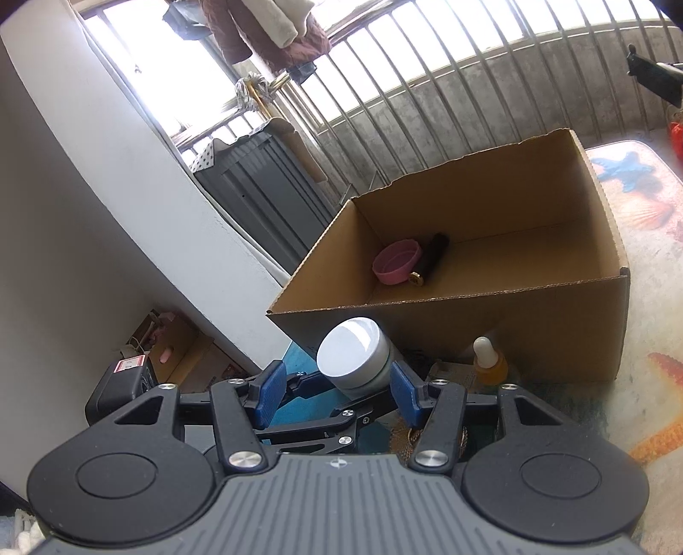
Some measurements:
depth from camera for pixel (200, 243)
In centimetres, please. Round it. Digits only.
95
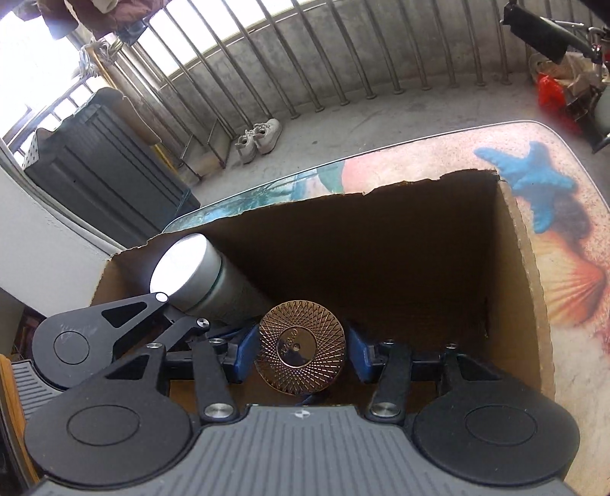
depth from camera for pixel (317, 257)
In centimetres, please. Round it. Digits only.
17
